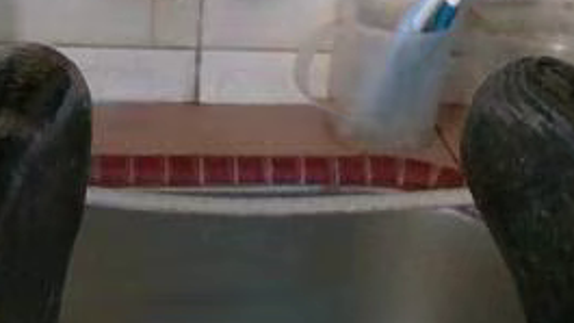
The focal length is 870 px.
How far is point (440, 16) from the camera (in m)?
0.470
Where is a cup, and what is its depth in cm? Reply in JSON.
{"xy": [388, 74], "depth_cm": 48.2}
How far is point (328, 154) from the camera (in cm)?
50.1
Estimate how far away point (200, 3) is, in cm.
52.3
